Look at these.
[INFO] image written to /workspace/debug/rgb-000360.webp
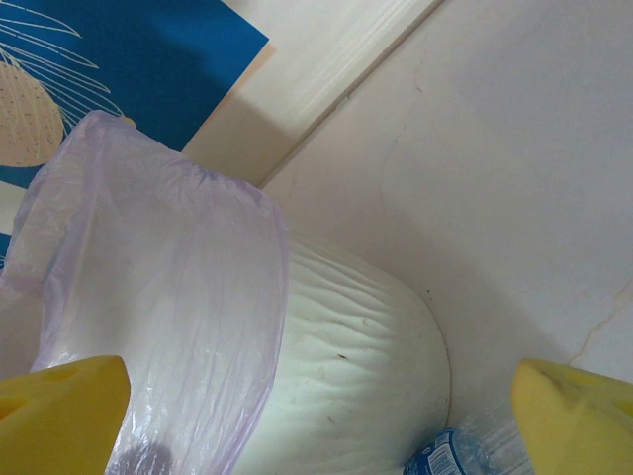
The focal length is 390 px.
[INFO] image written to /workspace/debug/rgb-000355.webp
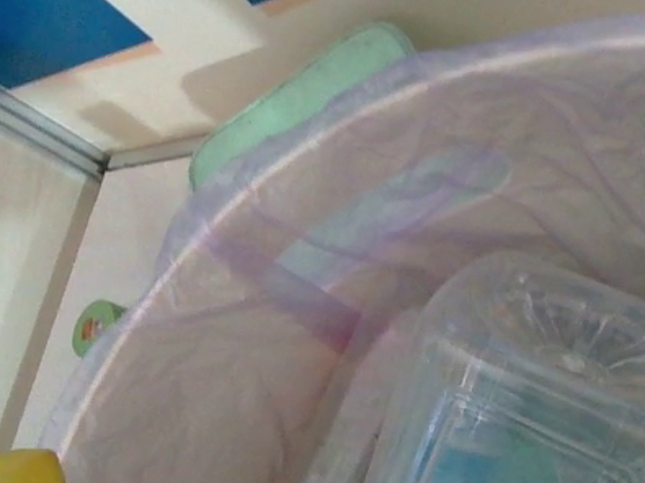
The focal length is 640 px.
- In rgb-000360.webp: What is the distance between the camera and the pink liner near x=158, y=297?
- 0.143 m
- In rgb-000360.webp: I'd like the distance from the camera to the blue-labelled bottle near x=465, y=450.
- 0.248 m
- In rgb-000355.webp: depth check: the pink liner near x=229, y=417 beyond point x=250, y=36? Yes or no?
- no
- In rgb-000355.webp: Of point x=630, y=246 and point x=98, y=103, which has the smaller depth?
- point x=630, y=246
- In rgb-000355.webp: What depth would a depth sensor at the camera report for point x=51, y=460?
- 0.095 m
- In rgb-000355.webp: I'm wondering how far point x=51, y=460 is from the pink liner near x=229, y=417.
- 0.132 m
